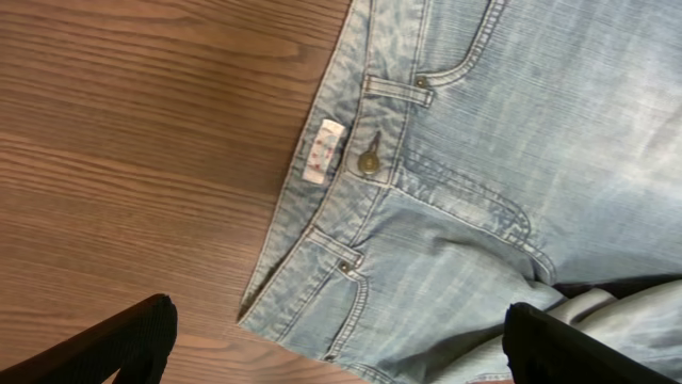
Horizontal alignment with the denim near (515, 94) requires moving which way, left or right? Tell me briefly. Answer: Horizontally, the denim near (515, 94) is offset from the gripper to the right.
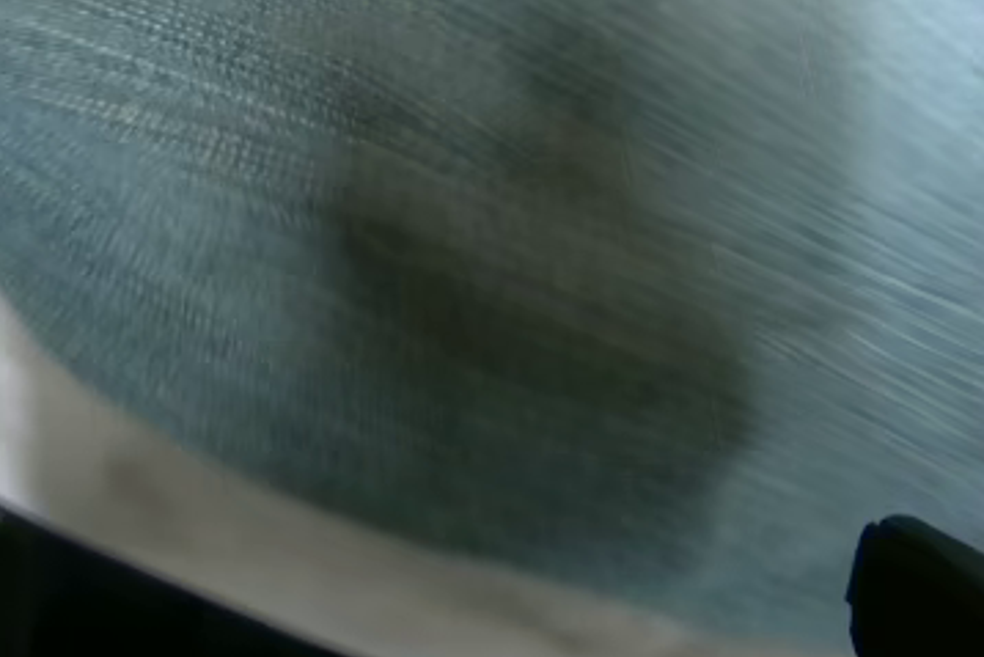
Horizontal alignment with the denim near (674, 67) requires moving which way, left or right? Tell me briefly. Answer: Horizontally, the denim near (674, 67) is offset from the gripper to the right.
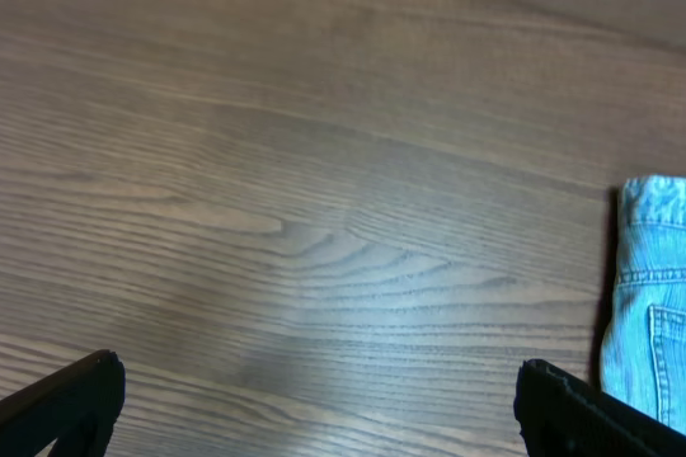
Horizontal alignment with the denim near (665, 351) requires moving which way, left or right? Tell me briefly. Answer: Horizontally, the denim near (665, 351) is offset from the gripper to the right.
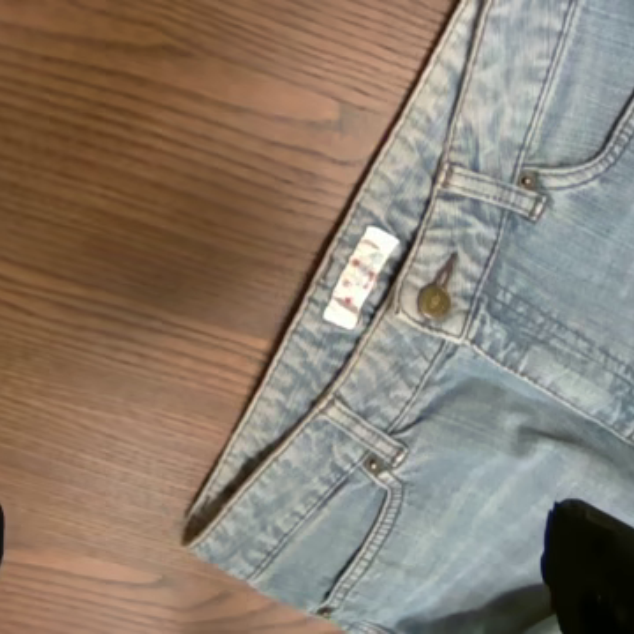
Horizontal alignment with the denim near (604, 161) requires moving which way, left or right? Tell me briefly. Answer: Horizontally, the denim near (604, 161) is offset from the gripper to the right.
